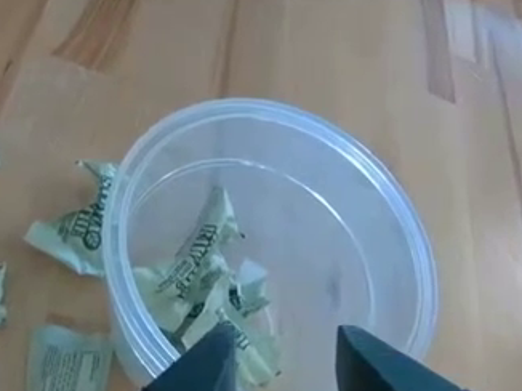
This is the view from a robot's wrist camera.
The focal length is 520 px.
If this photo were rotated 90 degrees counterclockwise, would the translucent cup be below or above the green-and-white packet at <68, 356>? above
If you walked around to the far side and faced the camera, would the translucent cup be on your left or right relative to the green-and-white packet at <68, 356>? left
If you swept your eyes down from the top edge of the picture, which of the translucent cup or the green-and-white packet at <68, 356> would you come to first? the translucent cup
